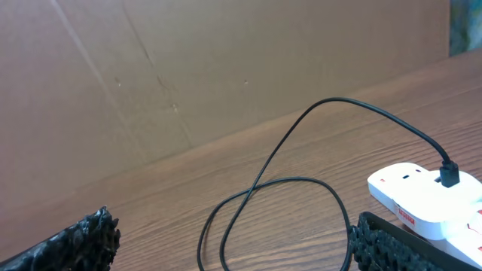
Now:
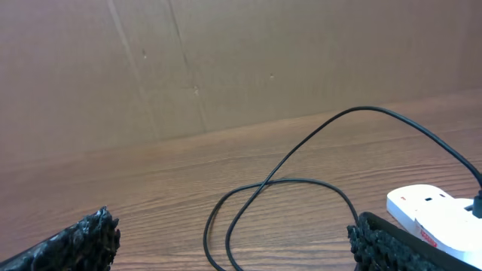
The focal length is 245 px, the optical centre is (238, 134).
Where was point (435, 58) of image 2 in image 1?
[398, 38]
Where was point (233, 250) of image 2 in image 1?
[228, 261]
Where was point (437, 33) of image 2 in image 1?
[394, 14]
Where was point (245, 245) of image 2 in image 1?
[239, 254]
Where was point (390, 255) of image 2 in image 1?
on the gripper
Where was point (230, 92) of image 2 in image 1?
[209, 104]
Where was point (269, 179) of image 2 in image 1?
[257, 184]
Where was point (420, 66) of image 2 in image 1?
[386, 48]
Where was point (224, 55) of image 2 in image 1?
[195, 69]
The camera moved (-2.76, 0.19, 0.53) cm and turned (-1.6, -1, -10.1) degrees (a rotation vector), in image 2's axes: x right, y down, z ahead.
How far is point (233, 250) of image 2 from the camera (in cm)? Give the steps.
Match in image 1: (228, 261)
Lens distortion: small
Without the rotation = (228, 261) rotated by (1.6, 1, 10.1) degrees = (211, 249)
Disparity in x = 211 - 233 = -22 px
Pixels from centre = 211 - 238 = -27 px
Depth = (focal length * move right - pixels from centre * move ahead) / disparity = (245 * (-2.76) - (-27) * 0.53) / (-22) = (-676.2 - (-14.31)) / (-22) = -661.89 / (-22) = 30.1 cm
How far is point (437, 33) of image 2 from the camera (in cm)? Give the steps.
Match in image 1: (394, 14)
Lens distortion: small
Without the rotation = (394, 14) rotated by (1.6, 1, 10.1) degrees = (422, 34)
Disparity in x = 422 - 437 = -15 px
Pixels from centre = 422 - 238 = 184 px
Depth = (focal length * move right - pixels from centre * move ahead) / disparity = (245 * (-2.76) - 184 * 0.53) / (-15) = (-676.2 - 97.52) / (-15) = -773.72 / (-15) = 51.6 cm
